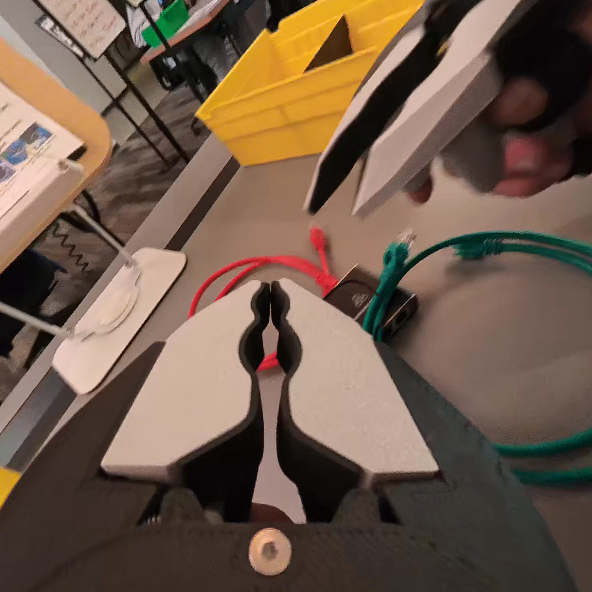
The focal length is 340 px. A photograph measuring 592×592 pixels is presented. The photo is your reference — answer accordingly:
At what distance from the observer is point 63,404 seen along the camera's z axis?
415 mm

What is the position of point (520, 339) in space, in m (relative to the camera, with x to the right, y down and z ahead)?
(0.140, 0.028, 0.226)

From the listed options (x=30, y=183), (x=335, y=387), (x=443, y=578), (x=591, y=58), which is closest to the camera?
(x=443, y=578)

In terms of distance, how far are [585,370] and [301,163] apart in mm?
391

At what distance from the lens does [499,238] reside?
0.842ft

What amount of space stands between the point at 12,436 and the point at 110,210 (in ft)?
10.555

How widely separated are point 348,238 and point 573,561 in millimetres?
273

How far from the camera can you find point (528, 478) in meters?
0.176

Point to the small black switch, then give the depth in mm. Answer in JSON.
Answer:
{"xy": [356, 296], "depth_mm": 272}

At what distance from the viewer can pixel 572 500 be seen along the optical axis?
0.560ft

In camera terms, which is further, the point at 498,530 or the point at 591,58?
the point at 591,58

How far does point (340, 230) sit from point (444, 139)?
229mm

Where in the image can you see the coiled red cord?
(249, 264)

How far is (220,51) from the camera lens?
238.2 cm

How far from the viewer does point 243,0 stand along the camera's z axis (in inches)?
84.06

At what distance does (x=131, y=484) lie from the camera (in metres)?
0.058

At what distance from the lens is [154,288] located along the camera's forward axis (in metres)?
0.468

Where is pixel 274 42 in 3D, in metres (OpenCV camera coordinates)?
(-0.039, -0.412, 0.582)
